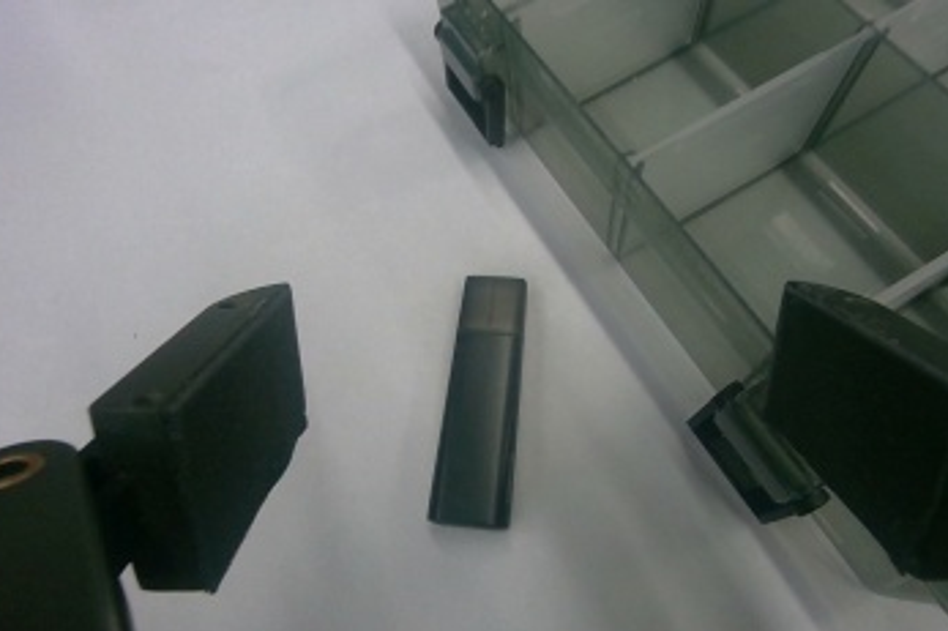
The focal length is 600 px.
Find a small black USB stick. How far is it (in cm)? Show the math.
Position in the image: (482, 397)
Edge pixels: (468, 524), (489, 276)
Span in the image = sqrt((489 - 468)^2 + (524 - 276)^2) = 249 px
Physical span ≈ 6.0 cm
Distance = focal length * physical span / span in the image = 600 * 6.0 / 249 = 14.5 cm
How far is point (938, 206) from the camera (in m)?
0.135
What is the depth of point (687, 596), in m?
0.128
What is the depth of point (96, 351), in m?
0.163
